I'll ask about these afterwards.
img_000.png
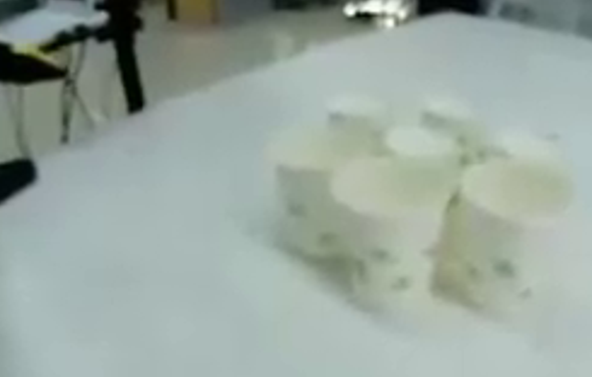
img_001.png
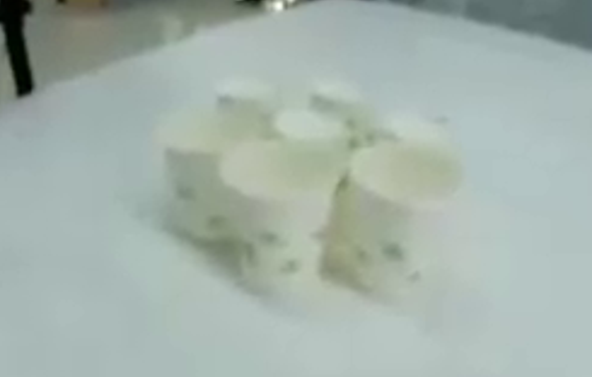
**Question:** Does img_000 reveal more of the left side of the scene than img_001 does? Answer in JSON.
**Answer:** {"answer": "yes"}

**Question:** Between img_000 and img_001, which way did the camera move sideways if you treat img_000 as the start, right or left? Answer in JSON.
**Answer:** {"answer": "right"}

